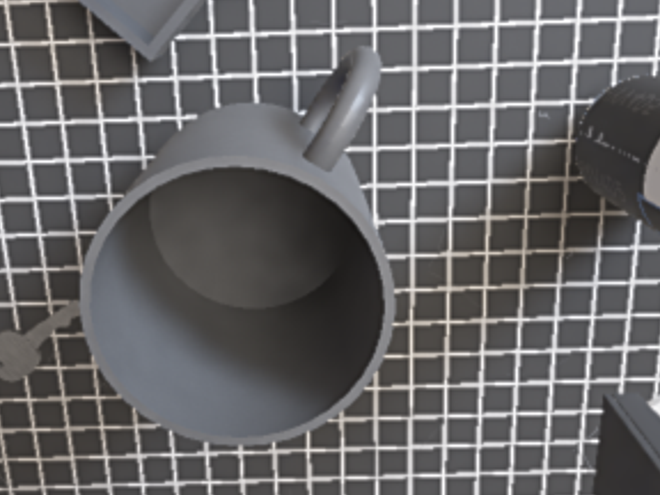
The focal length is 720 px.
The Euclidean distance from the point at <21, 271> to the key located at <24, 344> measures three centimetres.
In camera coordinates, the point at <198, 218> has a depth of thirty centimetres.
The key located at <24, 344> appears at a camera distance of thirty-one centimetres.
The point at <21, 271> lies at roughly thirty centimetres from the camera.
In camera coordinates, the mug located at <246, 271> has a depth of thirty-one centimetres.
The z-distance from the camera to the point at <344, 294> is twenty-eight centimetres.
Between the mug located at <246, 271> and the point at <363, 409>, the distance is nine centimetres.
